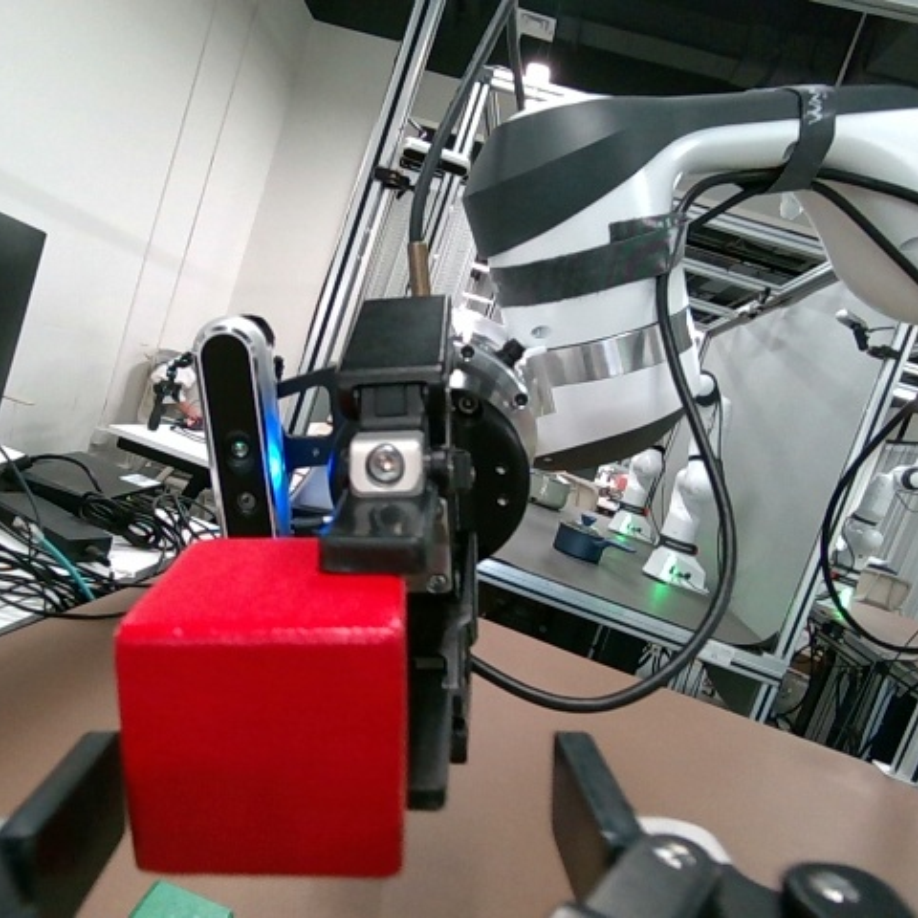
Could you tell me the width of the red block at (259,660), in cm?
4.8 centimetres or so.
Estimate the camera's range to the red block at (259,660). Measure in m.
Close to 0.123 metres.
